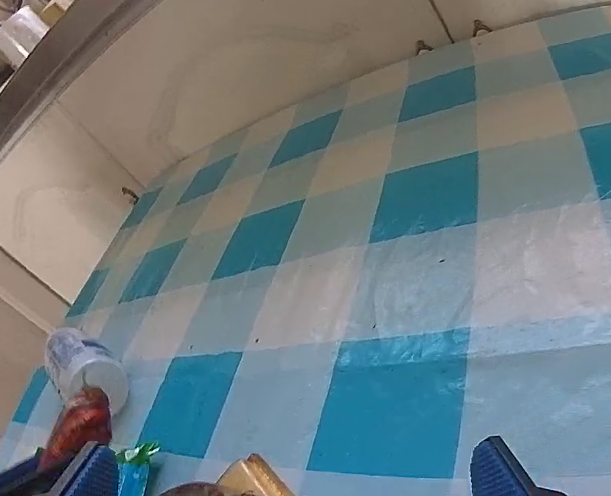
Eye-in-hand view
Measured from the camera, pixel (218,64) is 42.5 cm away.
The z-distance from the camera to pixel (132,247) is 41.9 cm.
The z-distance from the camera to pixel (160,468) is 19.6 cm.
Measured from the camera, the farther of pixel (608,184) and pixel (90,494) is pixel (608,184).
Checking pixel (279,69) against pixel (200,454), the one with less depth is pixel (200,454).
Straight-line distance, pixel (279,69) to pixel (608,184): 32.1 cm.
